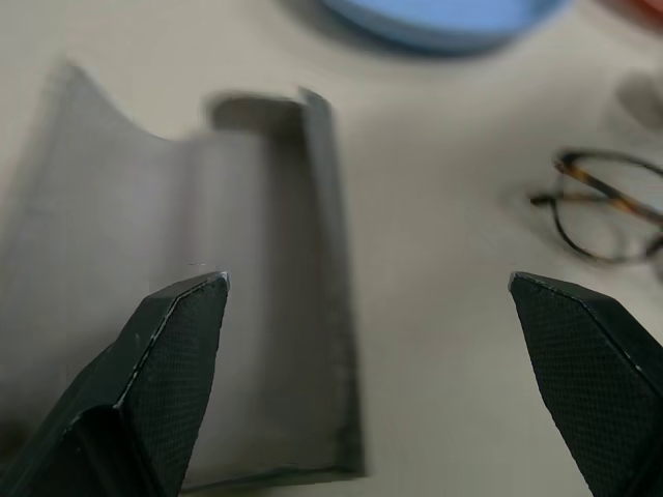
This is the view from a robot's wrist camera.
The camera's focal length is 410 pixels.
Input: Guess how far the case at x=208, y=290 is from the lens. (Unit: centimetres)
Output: 9.2 centimetres
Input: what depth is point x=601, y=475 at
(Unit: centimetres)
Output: 6.8 centimetres
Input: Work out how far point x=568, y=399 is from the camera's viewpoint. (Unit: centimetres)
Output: 7.8 centimetres
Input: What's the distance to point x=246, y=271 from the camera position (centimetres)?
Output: 16.6 centimetres
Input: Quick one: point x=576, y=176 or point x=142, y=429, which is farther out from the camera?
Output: Point x=576, y=176
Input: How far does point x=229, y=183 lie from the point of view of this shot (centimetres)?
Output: 19.0 centimetres
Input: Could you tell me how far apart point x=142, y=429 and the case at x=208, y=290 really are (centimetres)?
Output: 3.6 centimetres
